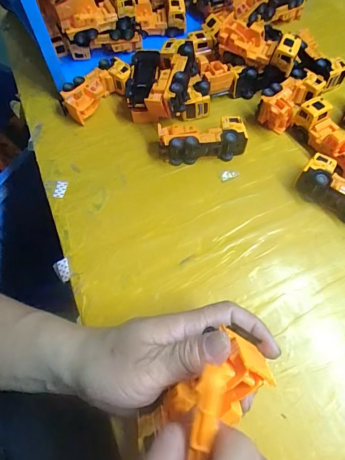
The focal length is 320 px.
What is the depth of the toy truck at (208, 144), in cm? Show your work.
Endpoints: (159, 145), (247, 136)
Real size: about 10.6 cm
Apparent size = sqrt((247 - 159)^2 + (145 - 136)^2) = 88 px
Depth = focal length * real size / apparent size = 320 * 10.6 / 88 = 38.5 cm
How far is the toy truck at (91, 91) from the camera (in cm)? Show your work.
Endpoints: (65, 112), (129, 64)
Real size: about 10.7 cm
Apparent size = sqrt((129 - 65)^2 + (112 - 64)^2) = 80 px
Depth = focal length * real size / apparent size = 320 * 10.7 / 80 = 42.8 cm
